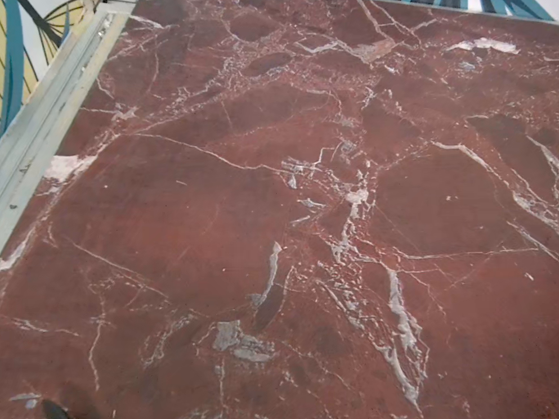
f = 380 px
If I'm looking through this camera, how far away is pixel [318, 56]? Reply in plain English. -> From where the picture was taken, pixel [318, 56] is about 0.305 m away.
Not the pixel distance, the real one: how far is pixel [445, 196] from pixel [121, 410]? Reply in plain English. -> Pixel [121, 410] lies at a distance from pixel [445, 196] of about 0.213 m.
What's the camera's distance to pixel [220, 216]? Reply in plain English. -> The distance between the lens and pixel [220, 216] is 0.223 m.
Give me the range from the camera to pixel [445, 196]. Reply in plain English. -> Measured from the camera, pixel [445, 196] is 0.240 m away.
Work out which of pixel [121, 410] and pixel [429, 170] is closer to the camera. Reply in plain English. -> In the comparison between pixel [121, 410] and pixel [429, 170], the closer to the camera is pixel [121, 410].
